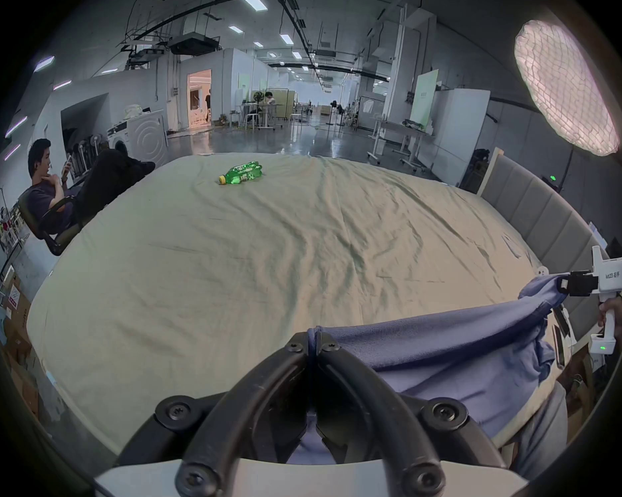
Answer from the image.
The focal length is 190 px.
Prompt: Measure how far point 160,194 and point 225,371 are from each other. (in mm) A rough figure will do.
Response: 642

Prompt: Based on this photo, what's the distance between point 337,280 and point 378,214? (in mm) A rough figure will do.
Response: 291

Prompt: which one is more distant point 160,194 or point 460,133
Response: point 460,133

Prompt: What's the z-distance of point 225,371 from the camera? (in mm) A rough figure will do.
Response: 193

Prompt: Depth to point 289,110, please. (in mm) A rough figure will do.
Response: 5323

Prompt: Of the two, point 378,214 and point 337,280, which one is farther back?
Response: point 378,214

Prompt: From the camera, how far is point 159,233? (in mm) A rough figure will do.
Response: 367

